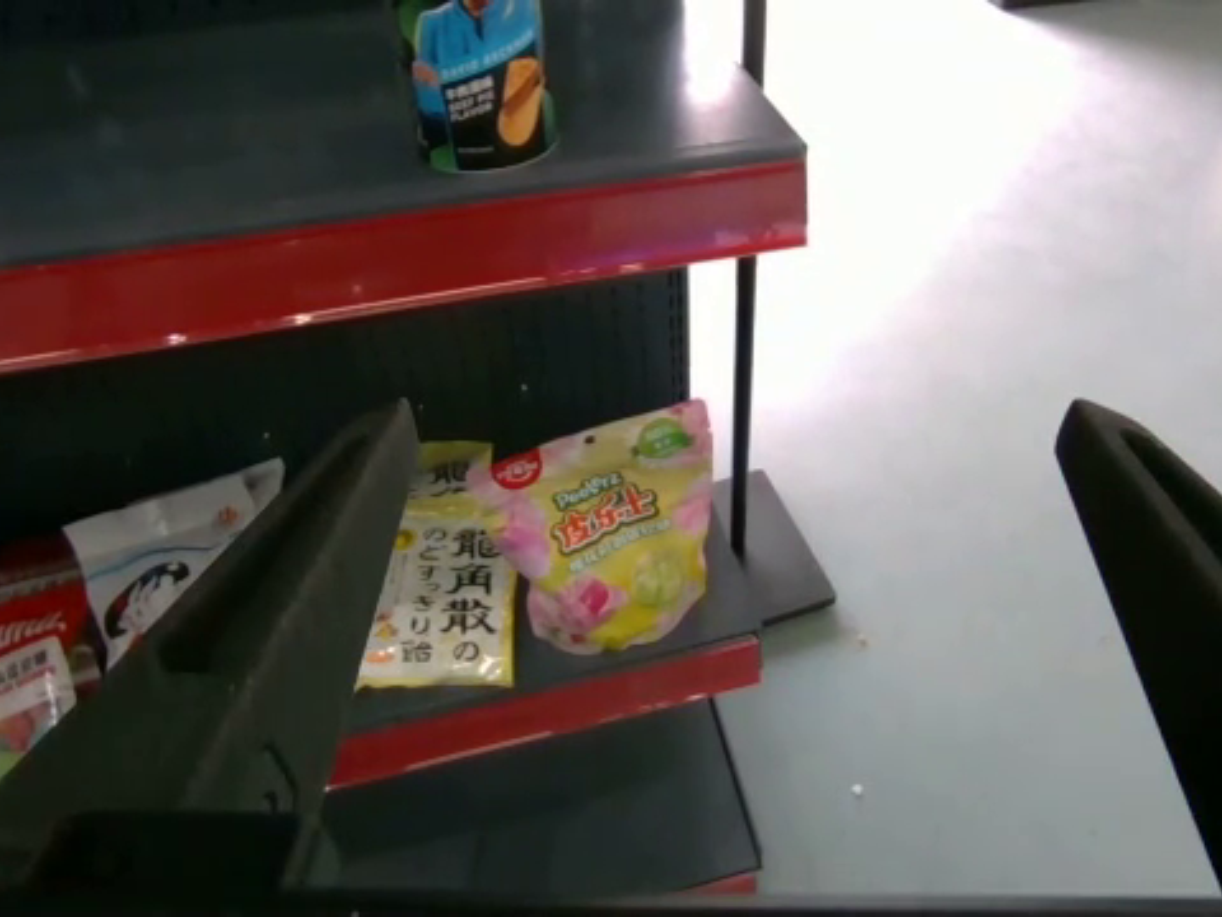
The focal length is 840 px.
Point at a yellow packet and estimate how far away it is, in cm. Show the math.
Pixel: (596, 500)
Edge pixels: (515, 567), (710, 508)
Size in pixels = √((710 - 515)² + (567 - 508)²) = 204 px
Actual size ≈ 15.8 cm
Depth = focal length · actual size / size in pixels = 840 · 15.8 / 204 = 65.1 cm
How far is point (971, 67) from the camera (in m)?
3.175
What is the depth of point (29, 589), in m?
0.705
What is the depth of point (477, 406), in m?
0.852
